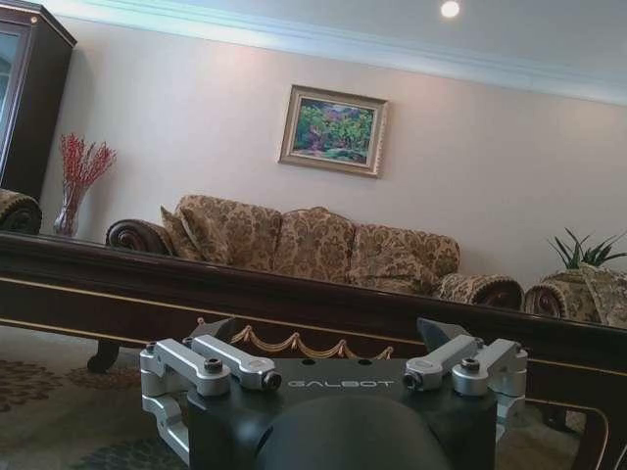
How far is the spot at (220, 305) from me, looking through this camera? Around 0.87 m.
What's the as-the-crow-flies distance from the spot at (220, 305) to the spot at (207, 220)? roughly 1.43 m
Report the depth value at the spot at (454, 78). It's 3.11 m away.
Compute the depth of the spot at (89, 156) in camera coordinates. Estimated at 2.89 m.
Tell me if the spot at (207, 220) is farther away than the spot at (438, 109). No.
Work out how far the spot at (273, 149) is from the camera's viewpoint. It's 3.01 m away.
